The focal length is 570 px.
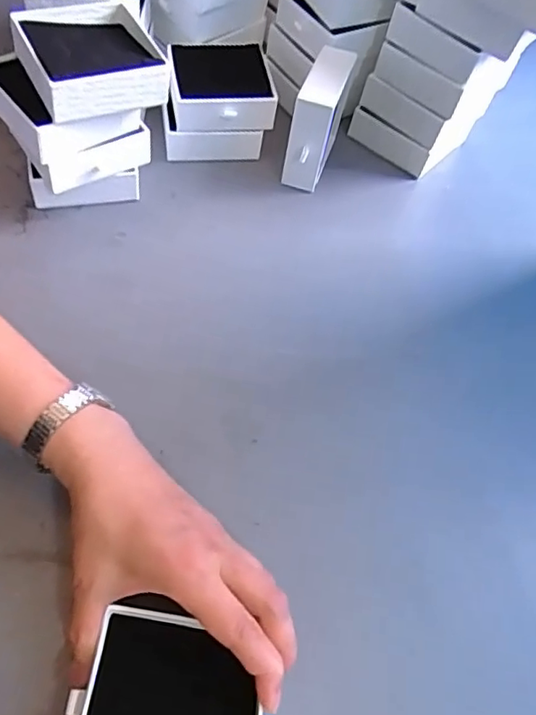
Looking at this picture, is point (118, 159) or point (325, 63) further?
point (325, 63)

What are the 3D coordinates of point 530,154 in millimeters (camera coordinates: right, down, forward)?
(272, -213, 627)

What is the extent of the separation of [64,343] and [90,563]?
0.177 metres

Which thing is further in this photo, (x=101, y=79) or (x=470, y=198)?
(x=470, y=198)

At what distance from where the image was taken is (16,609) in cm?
31.1

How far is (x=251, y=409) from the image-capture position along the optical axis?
40.1 centimetres

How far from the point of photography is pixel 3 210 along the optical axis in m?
0.466

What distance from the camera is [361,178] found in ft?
1.874

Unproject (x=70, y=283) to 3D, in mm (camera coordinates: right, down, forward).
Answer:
(-157, -59, 439)

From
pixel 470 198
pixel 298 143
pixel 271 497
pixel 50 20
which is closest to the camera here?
pixel 271 497

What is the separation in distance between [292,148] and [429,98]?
12.7 cm

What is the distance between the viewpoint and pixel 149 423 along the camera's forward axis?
376mm

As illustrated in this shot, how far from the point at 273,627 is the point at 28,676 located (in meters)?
0.134

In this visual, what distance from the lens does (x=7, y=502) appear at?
0.342 m

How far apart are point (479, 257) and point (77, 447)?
382 millimetres

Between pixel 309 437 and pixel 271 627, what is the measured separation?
141 mm

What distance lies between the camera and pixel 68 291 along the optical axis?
1.426ft

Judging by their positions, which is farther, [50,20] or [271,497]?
[50,20]

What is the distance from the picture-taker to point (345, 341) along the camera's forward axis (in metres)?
0.445

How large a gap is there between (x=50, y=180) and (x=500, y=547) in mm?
412

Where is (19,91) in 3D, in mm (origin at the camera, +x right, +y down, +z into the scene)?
(-183, -195, 403)

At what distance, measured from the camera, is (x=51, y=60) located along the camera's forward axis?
37.6 centimetres

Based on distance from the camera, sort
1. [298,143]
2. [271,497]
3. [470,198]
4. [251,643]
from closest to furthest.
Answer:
[251,643]
[271,497]
[298,143]
[470,198]
